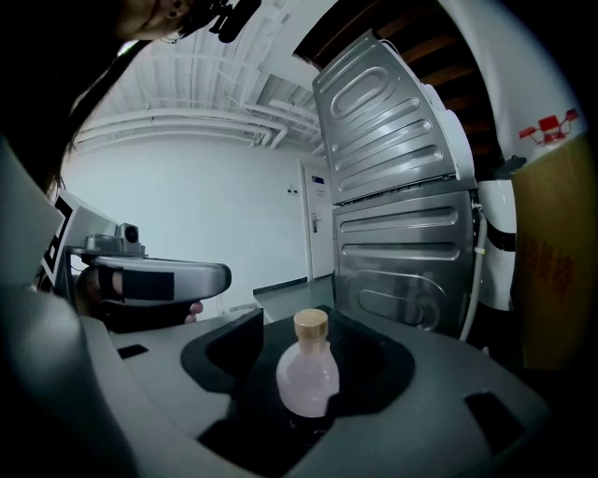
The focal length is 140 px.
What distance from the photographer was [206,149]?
58.80 inches

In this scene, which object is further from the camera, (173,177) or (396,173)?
(173,177)

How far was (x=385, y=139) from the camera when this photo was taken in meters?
0.367

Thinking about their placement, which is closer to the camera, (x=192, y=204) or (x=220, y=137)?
(x=192, y=204)

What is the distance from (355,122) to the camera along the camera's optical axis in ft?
1.454

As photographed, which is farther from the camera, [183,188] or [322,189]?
[322,189]

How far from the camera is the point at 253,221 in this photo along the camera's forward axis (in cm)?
183.1

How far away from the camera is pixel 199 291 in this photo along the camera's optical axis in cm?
8.6

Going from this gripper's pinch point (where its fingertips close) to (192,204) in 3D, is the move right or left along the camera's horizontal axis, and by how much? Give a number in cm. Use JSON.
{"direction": "left", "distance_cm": 123.7}

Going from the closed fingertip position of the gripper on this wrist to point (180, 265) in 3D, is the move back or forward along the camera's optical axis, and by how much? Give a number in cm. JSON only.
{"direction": "back", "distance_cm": 2.5}

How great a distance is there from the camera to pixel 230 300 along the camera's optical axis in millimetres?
1649

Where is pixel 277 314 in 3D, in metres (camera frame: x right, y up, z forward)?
(-0.195, -0.746, 1.319)

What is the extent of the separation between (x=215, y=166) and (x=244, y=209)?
2.286 ft

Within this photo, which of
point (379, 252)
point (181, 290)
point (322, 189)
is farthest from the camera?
point (322, 189)

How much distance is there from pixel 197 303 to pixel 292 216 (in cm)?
207.7

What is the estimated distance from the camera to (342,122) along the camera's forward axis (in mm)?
491

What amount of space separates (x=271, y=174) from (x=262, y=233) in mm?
911

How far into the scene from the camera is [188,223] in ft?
4.619

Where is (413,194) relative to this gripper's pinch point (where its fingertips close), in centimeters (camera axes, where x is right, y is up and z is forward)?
(34.3, 18.5, 22.4)

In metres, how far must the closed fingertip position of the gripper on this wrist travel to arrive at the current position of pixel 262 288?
1.912

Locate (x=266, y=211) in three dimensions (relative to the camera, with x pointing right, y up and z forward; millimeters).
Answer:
(-428, 402, 1927)

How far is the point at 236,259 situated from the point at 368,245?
5.308 ft

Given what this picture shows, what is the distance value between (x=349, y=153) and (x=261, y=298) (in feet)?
5.821

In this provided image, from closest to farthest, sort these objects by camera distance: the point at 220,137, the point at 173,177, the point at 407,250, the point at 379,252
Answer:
1. the point at 407,250
2. the point at 379,252
3. the point at 173,177
4. the point at 220,137

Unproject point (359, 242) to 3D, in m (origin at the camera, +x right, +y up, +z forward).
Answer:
(0.235, -0.008, 0.510)

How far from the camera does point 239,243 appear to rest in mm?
1728

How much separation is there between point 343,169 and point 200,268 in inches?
23.86
